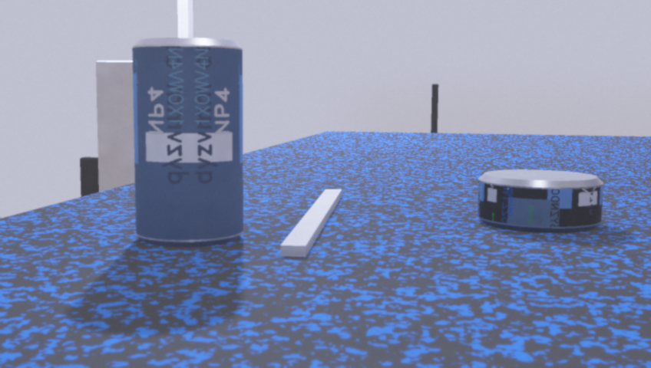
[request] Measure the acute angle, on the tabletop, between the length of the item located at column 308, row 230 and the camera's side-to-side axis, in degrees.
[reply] 84
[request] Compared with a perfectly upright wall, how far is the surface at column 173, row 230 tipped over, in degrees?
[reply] 0
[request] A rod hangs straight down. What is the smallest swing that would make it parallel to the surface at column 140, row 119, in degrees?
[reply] 0
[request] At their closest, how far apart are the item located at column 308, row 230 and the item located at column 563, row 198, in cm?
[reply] 10.8
